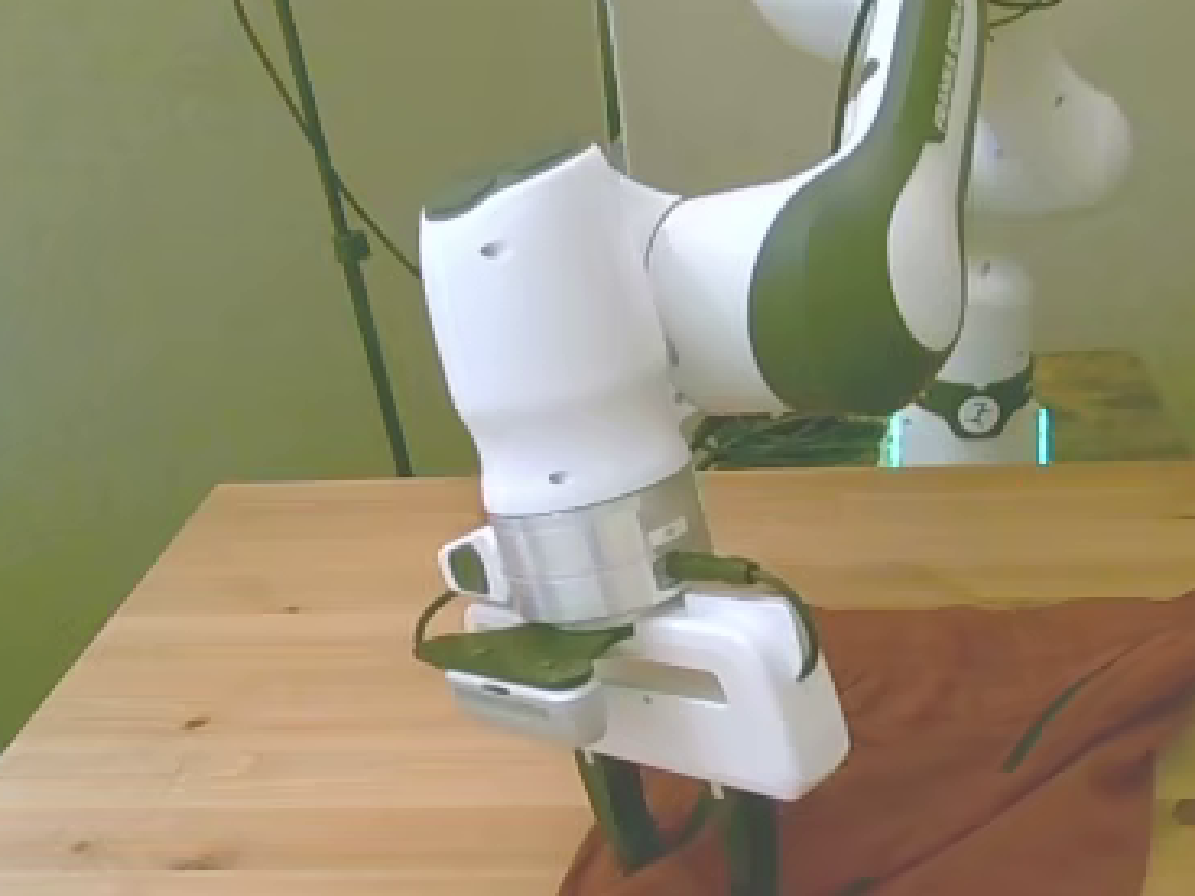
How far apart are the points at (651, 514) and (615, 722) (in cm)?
10.6
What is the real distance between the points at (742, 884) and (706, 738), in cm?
7.8
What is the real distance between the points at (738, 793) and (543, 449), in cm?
16.1
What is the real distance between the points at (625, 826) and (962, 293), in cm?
28.9
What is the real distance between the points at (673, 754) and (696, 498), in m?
0.107
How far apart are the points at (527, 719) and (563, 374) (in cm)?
20.0
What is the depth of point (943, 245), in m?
0.505
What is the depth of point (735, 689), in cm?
49.1
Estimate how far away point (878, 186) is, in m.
0.491
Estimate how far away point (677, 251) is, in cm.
52.7
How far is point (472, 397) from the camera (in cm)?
48.9
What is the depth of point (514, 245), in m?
0.463
